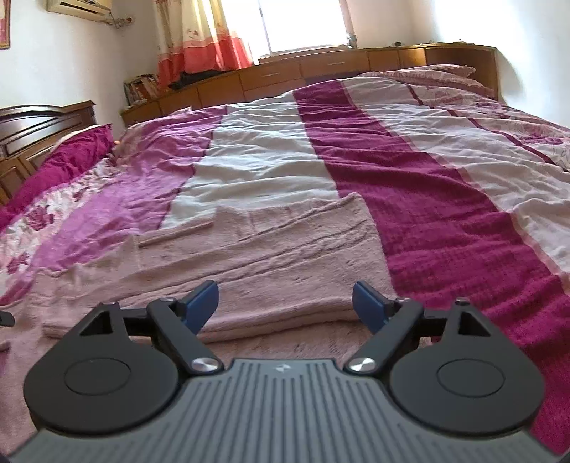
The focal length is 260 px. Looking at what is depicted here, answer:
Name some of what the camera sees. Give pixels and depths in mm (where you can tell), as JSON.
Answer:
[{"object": "bedspread", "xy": [445, 221], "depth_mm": 254}, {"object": "pink pillow", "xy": [428, 71], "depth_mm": 819}, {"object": "dark wooden headboard", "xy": [36, 121]}]

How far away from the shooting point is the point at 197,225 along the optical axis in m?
0.374

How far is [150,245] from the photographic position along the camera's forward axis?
0.361m

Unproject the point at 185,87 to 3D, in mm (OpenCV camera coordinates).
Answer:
(-890, -1217, 2058)

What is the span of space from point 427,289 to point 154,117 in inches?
101.02

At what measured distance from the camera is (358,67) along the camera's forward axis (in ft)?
6.714

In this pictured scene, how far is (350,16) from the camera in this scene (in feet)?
7.007

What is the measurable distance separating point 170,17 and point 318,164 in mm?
2669

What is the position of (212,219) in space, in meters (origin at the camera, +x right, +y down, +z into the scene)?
(-0.102, -0.004, 0.374)

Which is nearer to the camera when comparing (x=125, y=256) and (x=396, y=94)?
(x=125, y=256)

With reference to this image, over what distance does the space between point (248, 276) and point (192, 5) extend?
282.2 centimetres

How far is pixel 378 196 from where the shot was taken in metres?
0.325

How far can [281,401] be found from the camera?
4.5cm

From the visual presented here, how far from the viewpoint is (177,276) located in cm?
26.9

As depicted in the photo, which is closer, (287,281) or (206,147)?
(287,281)

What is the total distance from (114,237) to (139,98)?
8.190ft

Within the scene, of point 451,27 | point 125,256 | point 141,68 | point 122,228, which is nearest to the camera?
point 125,256

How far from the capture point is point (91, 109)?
5.190ft
